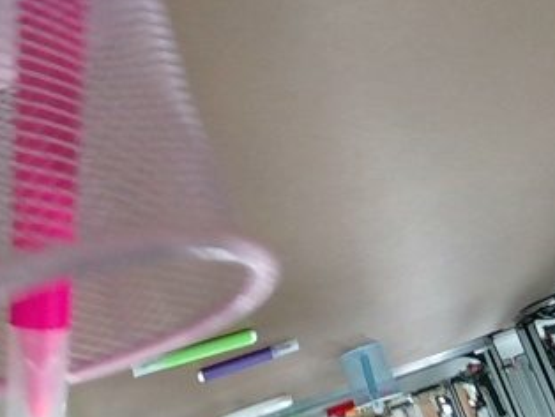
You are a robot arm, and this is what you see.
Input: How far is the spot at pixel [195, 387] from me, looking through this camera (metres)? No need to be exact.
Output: about 1.00 metres
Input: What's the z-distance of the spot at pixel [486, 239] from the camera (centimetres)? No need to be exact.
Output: about 70 centimetres
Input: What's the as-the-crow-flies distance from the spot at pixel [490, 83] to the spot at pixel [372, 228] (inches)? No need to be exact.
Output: about 7 inches
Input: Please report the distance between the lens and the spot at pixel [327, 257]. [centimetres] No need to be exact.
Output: about 54 centimetres
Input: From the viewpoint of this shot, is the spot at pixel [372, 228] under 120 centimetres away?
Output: yes
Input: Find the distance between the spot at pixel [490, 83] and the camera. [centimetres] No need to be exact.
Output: about 34 centimetres
